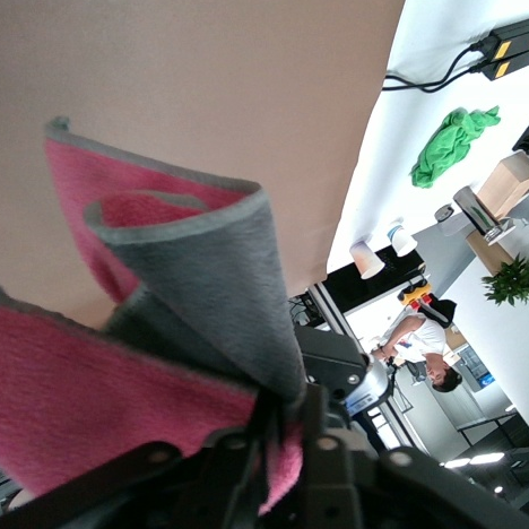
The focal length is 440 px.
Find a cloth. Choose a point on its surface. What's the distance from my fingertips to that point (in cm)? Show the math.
Where the fingertips would meet: at (293, 428), depth ≈ 16.4 cm
Cloth: at (449, 145), depth ≈ 93.3 cm
Forward = object depth - fingertip depth = 93.3 - 16.4 = 76.9 cm
Right of the fingertips ≈ 28.4 cm
Down from the fingertips ≈ -31.3 cm
Total distance = √(forward² + right² + down²) = √(76.9² + 28.4² + (-31.3)²) = 87.7 cm
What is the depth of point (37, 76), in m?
0.399
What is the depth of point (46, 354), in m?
0.162
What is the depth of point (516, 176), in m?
1.246
